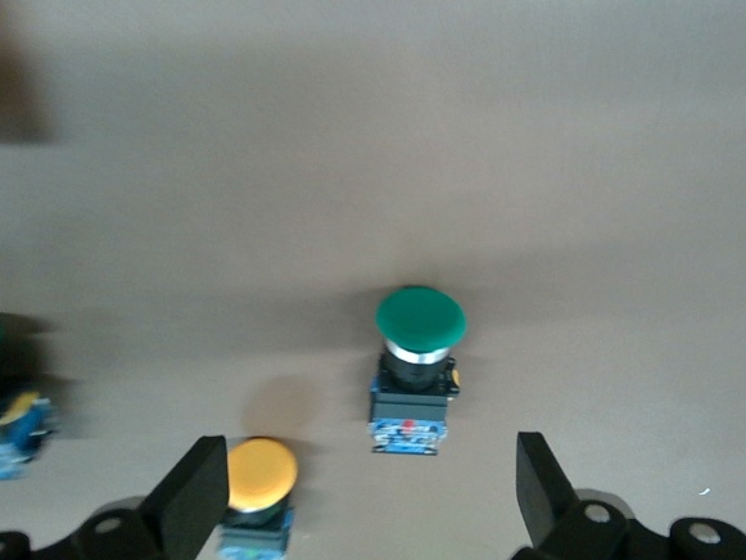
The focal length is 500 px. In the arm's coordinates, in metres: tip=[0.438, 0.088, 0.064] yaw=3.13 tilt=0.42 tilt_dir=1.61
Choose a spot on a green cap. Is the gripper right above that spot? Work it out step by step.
Green cap: at (420, 319)
Spot straight below the gripper: (379, 309)
Error right in the picture: about 0.018 m
Error up in the picture: about 0.010 m (measured in the arm's xy plane; from this camera angle, the point appears below the landing spot)
Picture right, in the arm's axes = (cos(yaw), sin(yaw)) = (cos(3.13), sin(3.13)) = (-1.000, 0.012)
Picture up, in the arm's axes = (-sin(yaw), cos(yaw)) = (-0.012, -1.000)
Move = error right * picture right + error up * picture up = 0.018 * (-1.000, 0.012) + 0.010 * (-0.012, -1.000) = (-0.018, -0.010) m
Goal = tip + move = (0.438, 0.088) + (-0.018, -0.010) = (0.420, 0.078) m
Length of the move = sqrt((-0.018)^2 + (-0.010)^2) = 0.021 m
Lined up (within 0.02 m)? 0.021 >= 0.02, so no
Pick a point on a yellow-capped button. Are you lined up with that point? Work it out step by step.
Yellow-capped button: at (263, 469)
Spot straight below the gripper: (379, 309)
Error right in the picture: about -0.063 m
Error up in the picture: about -0.084 m
Picture right, in the arm's axes = (cos(yaw), sin(yaw)) = (cos(3.13), sin(3.13)) = (-1.000, 0.012)
Picture up, in the arm's axes = (-sin(yaw), cos(yaw)) = (-0.012, -1.000)
Move = error right * picture right + error up * picture up = -0.063 * (-1.000, 0.012) + (-0.084) * (-0.012, -1.000) = (0.064, 0.083) m
Goal = tip + move = (0.438, 0.088) + (0.064, 0.083) = (0.502, 0.171) m
Length of the move = sqrt(0.064^2 + 0.083^2) = 0.105 m
Lined up (within 0.02 m)? 0.105 >= 0.02, so no
